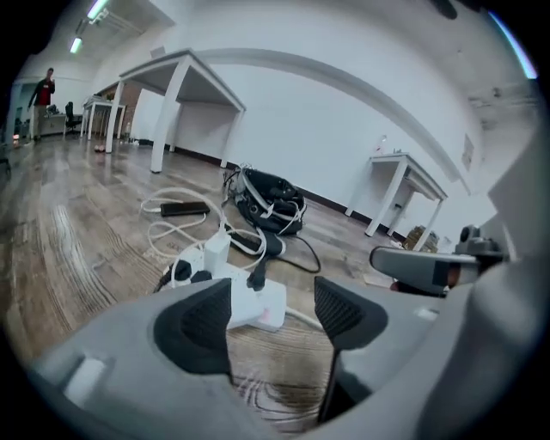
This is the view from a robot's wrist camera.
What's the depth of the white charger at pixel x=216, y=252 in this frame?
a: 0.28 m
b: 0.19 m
b
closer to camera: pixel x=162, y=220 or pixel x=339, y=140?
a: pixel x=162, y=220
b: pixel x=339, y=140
a
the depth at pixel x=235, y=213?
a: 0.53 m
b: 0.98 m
a
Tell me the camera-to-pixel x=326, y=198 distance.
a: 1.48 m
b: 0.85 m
a
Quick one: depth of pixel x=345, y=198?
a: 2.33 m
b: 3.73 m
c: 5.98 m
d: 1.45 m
d
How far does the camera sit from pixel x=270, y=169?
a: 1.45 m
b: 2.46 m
a
